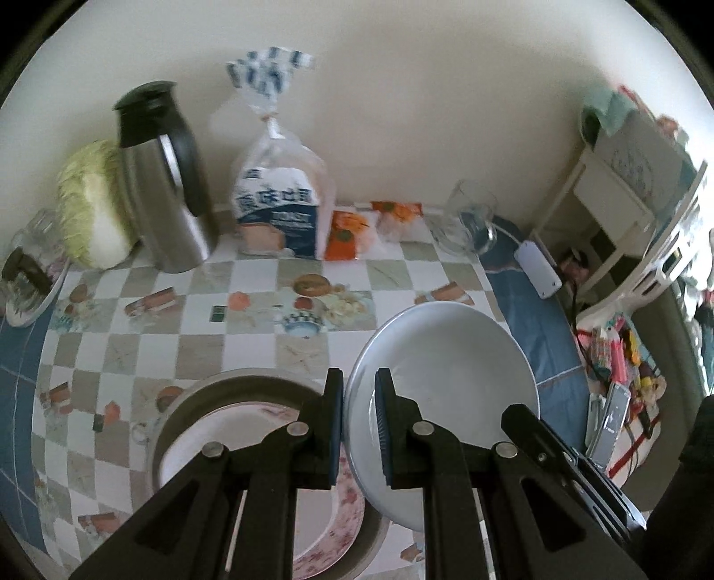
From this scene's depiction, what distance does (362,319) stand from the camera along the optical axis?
36.5cm

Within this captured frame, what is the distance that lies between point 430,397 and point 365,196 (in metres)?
0.43

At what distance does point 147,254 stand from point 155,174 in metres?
0.19

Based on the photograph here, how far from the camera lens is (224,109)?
29.9 centimetres

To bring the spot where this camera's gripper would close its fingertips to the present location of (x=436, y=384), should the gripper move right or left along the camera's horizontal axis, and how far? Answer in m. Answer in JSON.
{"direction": "right", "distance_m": 0.048}

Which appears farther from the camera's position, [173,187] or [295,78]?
[295,78]

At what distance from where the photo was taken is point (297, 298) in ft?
1.20

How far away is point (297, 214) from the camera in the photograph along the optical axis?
0.32m

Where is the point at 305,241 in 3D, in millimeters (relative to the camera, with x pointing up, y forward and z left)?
(90, 367, 70)

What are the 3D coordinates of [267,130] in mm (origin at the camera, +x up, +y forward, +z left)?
(219, 276, 110)

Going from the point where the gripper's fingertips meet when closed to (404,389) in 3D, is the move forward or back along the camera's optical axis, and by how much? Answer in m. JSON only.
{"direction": "forward", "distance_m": 0.020}

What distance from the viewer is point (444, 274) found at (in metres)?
0.43

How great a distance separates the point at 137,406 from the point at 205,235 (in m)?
0.26

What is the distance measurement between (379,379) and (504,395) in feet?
0.29

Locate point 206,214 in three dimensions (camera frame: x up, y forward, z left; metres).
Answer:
(0.133, 0.339, 0.217)

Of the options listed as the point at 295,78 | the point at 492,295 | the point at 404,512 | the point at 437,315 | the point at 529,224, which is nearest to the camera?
the point at 404,512

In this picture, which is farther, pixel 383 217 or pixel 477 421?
pixel 383 217

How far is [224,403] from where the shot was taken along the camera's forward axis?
0.752 feet

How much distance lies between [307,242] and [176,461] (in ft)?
1.03

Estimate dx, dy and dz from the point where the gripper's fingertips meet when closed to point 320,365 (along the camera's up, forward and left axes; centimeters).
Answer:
(-3.6, 19.2, 4.2)

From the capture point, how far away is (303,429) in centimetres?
7.6

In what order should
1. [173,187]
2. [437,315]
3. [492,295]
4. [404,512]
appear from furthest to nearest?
[492,295] → [173,187] → [437,315] → [404,512]

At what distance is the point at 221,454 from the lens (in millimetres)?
64

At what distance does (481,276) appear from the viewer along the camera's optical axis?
448mm

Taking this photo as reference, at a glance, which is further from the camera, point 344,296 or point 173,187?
point 344,296

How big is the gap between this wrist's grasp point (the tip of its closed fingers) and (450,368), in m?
0.06

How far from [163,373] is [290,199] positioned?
270 millimetres
